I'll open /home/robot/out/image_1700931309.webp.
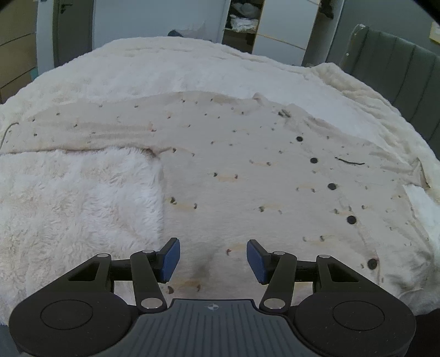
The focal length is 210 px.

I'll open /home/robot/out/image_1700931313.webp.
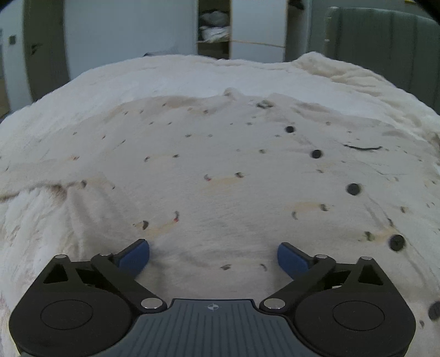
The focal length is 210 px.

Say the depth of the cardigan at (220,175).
Measured from the camera, the cardigan at (220,175) is 19.1 cm away.
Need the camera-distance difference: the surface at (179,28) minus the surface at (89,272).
From the viewpoint, the surface at (179,28) is farther than the surface at (89,272) by approximately 155.8 cm.
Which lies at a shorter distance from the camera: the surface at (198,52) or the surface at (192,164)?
Comparing how far the surface at (198,52) and the surface at (192,164) are from the camera, the nearer is the surface at (192,164).
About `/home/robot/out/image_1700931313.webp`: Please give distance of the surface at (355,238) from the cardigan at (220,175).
The distance from the surface at (355,238) to the cardigan at (220,175) is 13.1 cm.
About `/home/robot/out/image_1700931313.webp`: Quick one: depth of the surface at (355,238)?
Along the camera's viewing axis, the surface at (355,238) is 13.0 cm out.
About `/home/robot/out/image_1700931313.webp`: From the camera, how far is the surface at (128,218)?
From where the picture was taken, the surface at (128,218) is about 15.0 cm away.
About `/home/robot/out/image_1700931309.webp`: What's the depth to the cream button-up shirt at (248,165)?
The z-distance from the camera to the cream button-up shirt at (248,165) is 31.1 cm.
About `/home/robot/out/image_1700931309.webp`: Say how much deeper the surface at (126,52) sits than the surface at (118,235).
Along the depth axis, the surface at (126,52) lies beyond the surface at (118,235) by 56.7 cm.
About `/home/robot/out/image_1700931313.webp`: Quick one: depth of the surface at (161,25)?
Relative to the camera, the surface at (161,25) sits at a depth of 160.5 cm.
